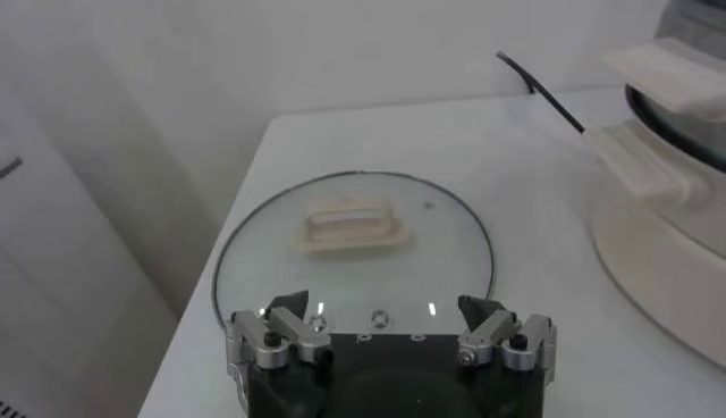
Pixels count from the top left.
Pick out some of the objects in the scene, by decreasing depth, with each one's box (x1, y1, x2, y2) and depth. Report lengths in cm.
1. glass pot lid: [213, 172, 495, 334], 36.9 cm
2. cream electric pot: [589, 0, 726, 367], 25.9 cm

